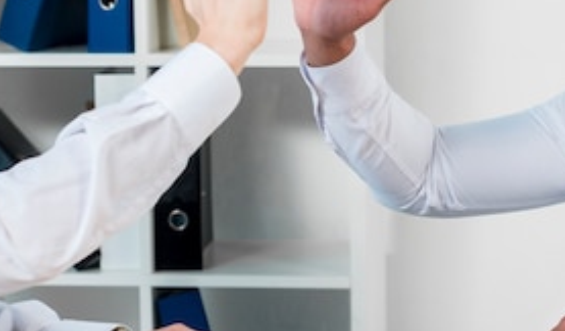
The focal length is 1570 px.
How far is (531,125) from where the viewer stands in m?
2.42

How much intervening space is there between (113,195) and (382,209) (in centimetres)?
172

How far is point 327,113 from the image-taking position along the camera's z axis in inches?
89.4

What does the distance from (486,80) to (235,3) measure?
1.64 m

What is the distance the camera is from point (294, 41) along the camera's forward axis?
128 inches

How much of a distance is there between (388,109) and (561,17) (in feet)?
3.69

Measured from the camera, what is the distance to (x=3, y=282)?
5.52ft

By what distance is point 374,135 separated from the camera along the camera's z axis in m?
2.27

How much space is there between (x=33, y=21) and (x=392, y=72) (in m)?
0.77

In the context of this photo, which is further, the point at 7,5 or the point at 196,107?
the point at 7,5

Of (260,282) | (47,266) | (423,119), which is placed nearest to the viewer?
(47,266)

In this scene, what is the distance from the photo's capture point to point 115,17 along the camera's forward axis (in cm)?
310

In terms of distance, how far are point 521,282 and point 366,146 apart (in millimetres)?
1227

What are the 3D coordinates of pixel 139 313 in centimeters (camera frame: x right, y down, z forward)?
(-32, 33, 352)

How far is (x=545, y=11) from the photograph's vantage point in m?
3.29

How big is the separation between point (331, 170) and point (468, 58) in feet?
1.28

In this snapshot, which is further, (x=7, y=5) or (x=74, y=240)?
(x=7, y=5)

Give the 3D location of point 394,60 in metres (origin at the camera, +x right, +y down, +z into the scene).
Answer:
(0.24, -0.23, 3.35)

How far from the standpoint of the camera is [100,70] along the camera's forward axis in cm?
343

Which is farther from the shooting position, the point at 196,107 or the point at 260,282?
the point at 260,282

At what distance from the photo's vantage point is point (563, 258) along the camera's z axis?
11.1 ft

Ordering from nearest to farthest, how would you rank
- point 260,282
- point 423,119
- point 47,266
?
point 47,266 < point 423,119 < point 260,282

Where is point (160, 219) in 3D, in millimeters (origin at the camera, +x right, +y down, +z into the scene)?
(-246, 109, 3176)
